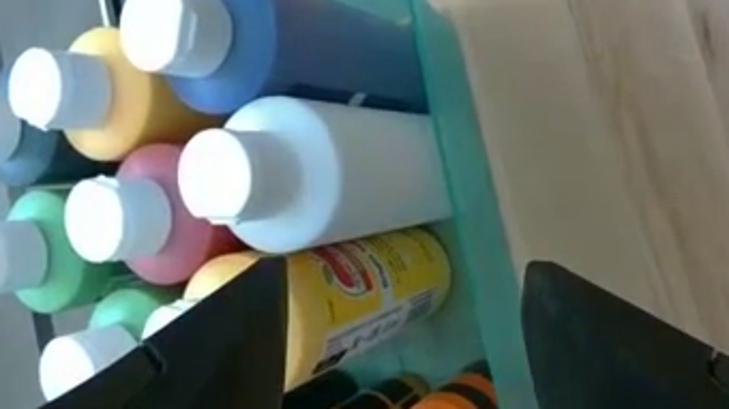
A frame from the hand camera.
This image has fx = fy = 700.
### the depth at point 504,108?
12.6 inches.

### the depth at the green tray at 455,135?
11.3 inches.

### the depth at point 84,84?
9.1 inches.

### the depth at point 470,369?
12.6 inches.

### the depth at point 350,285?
9.9 inches.

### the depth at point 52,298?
10.5 inches.

